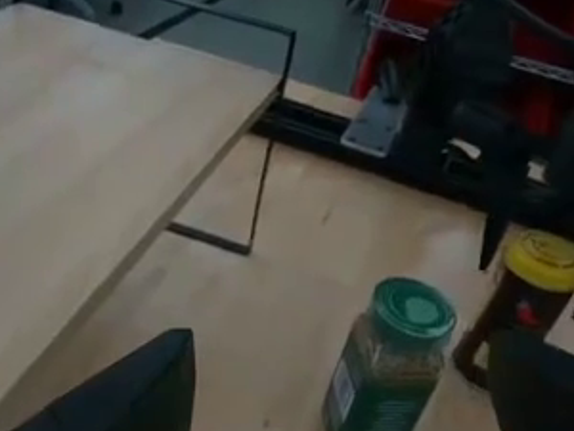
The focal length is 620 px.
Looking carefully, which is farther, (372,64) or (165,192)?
(372,64)

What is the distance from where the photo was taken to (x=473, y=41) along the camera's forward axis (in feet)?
1.812

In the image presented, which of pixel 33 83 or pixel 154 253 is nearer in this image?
pixel 33 83

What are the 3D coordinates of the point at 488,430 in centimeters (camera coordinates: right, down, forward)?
(13.2, 14.0, 39.6)

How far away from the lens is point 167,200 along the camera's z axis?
0.273m

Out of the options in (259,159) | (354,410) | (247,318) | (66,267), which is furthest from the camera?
(259,159)

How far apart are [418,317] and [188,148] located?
0.470ft

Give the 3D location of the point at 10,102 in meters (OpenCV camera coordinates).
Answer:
(-0.141, -0.057, 0.319)

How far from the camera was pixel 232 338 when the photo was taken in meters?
0.418

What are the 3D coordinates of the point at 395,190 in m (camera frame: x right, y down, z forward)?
(0.111, -0.025, 0.638)

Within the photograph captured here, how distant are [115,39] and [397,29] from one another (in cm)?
158.6

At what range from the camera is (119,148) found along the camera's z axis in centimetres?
30.3

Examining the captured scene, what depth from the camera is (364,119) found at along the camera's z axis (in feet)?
2.335

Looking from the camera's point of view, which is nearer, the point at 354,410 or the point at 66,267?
the point at 66,267

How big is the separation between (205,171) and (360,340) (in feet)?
0.389

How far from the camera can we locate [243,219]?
0.539 metres

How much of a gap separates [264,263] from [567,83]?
1.682 m

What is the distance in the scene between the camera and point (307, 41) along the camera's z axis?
3465mm

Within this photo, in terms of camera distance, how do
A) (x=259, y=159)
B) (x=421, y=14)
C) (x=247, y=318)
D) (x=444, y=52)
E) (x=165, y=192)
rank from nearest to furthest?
(x=165, y=192), (x=247, y=318), (x=444, y=52), (x=259, y=159), (x=421, y=14)

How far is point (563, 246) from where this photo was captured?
389 mm

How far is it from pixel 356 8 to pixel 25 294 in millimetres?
4153

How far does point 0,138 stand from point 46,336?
13.2 centimetres

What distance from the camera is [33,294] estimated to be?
209mm
